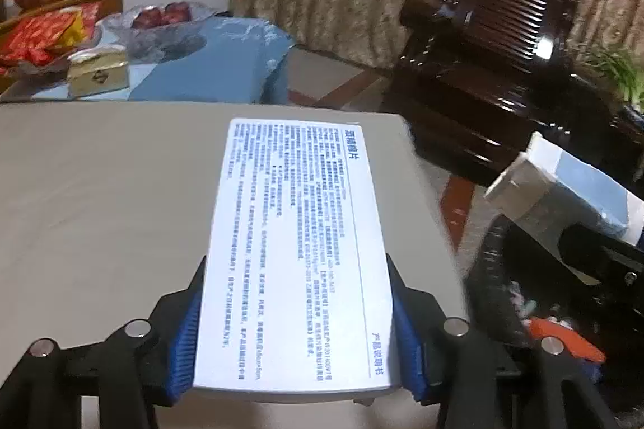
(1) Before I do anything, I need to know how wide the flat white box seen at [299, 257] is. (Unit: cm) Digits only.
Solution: 5.4
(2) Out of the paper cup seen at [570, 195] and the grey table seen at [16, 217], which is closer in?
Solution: paper cup
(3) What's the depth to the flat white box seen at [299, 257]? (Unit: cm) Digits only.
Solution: 9.9
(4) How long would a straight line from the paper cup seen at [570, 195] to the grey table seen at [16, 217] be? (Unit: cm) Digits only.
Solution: 49.4
